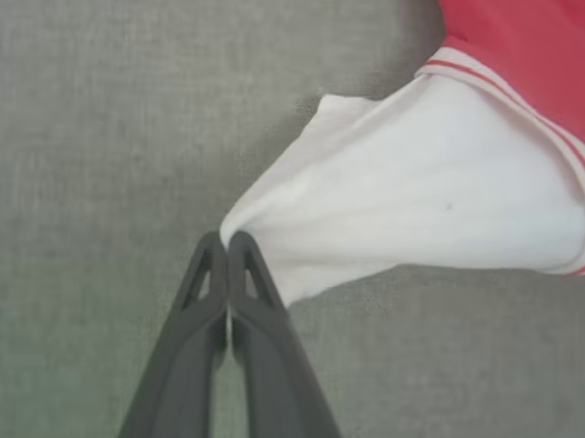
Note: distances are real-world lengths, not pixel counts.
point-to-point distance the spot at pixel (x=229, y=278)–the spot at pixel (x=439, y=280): 11.8 cm
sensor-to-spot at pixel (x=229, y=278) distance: 8.3 cm
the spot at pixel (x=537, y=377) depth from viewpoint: 18.2 cm
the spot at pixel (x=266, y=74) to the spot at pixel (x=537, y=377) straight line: 16.4 cm
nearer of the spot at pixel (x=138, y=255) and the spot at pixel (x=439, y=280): The spot at pixel (x=138, y=255)
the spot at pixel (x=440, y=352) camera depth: 17.3 cm
